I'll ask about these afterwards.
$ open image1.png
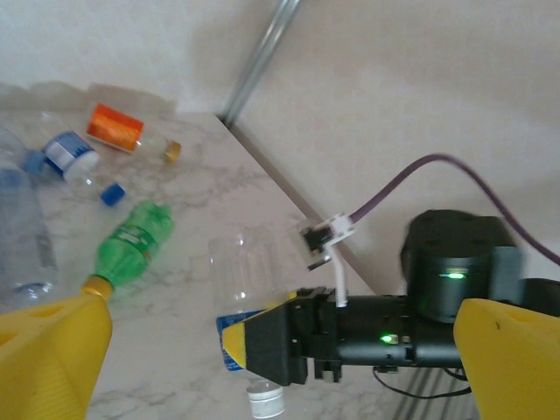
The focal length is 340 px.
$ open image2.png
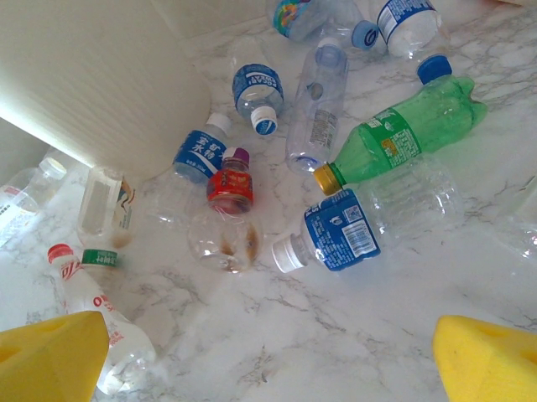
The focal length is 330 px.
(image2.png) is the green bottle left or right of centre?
right
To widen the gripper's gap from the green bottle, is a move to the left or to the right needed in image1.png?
right
